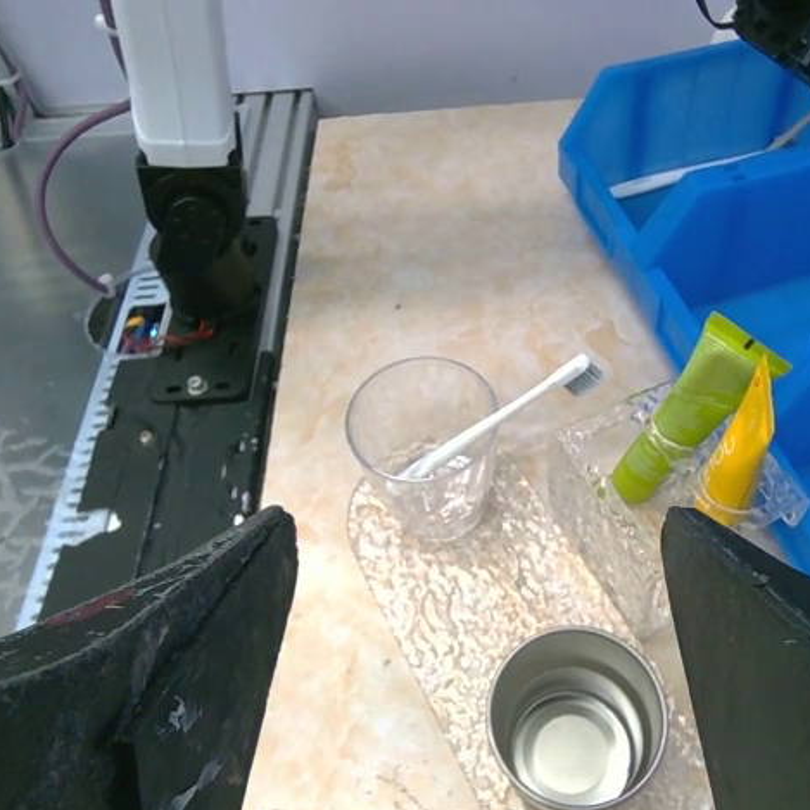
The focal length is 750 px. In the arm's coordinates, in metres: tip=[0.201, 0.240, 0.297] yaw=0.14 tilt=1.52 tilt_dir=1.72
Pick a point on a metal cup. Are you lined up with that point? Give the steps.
Metal cup: at (575, 700)
Where the gripper would land, going straight down: (496, 759)
Error right in the image ≈ 0.037 m
Error up in the image ≈ 0.036 m
Image right, in the arm's axes = (cos(yaw), sin(yaw)) = (cos(0.14), sin(0.14)) = (0.990, 0.140)
Image up, in the arm's axes = (-sin(yaw), cos(yaw)) = (-0.140, 0.990)
Move = error right × image right + error up × image up = 0.037 × (0.990, 0.140) + 0.036 × (-0.140, 0.990) = (0.032, 0.041) m
Goal = tip + move = (0.201, 0.240) + (0.032, 0.041) = (0.233, 0.281) m
Distance to move = √(0.032² + 0.041²) = 0.052 m
Lined up (within 0.02 m)? 0.052 ≥ 0.02, so no
